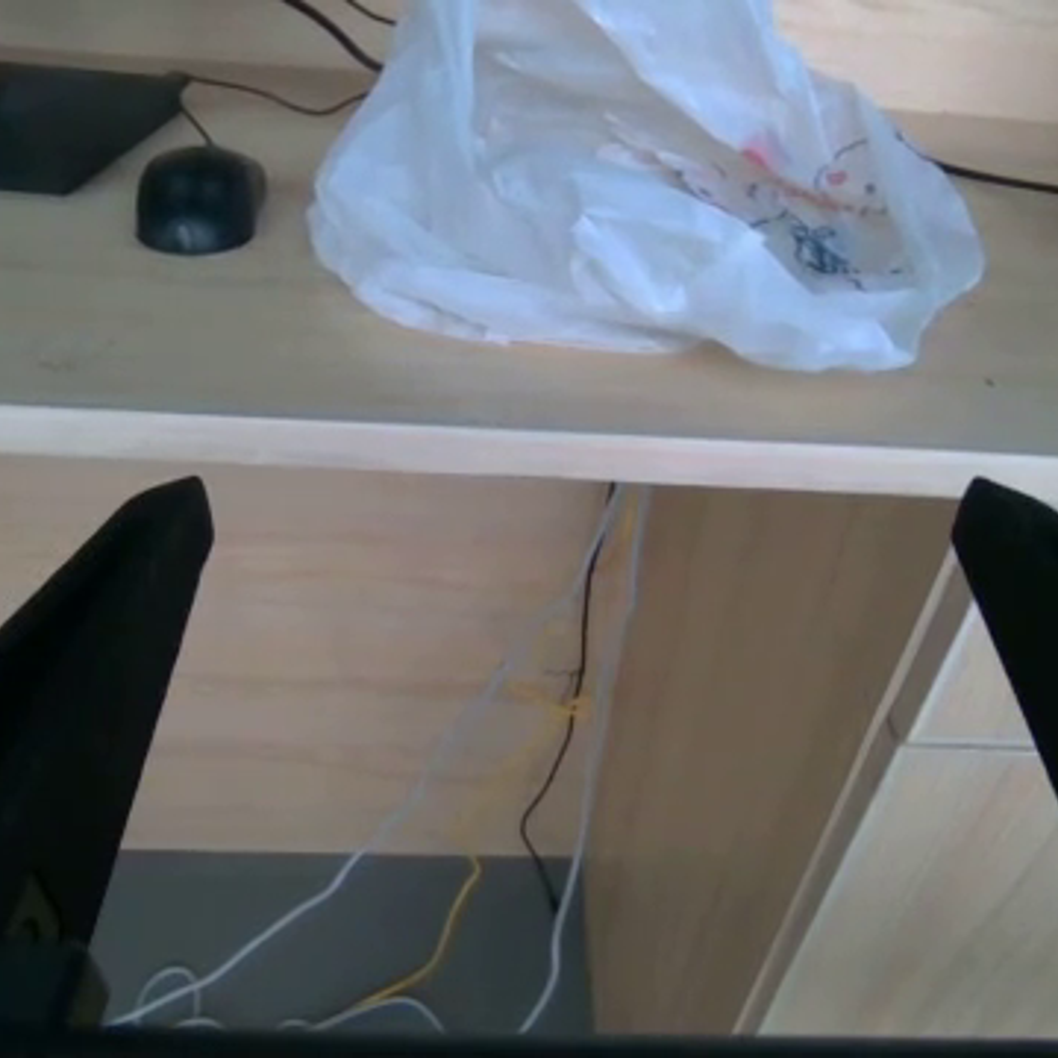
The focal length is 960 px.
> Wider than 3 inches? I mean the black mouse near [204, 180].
No.
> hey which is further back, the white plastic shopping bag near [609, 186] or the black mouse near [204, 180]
The farther one is the black mouse.
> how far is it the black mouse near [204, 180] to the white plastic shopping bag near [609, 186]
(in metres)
Just about 0.209 metres.
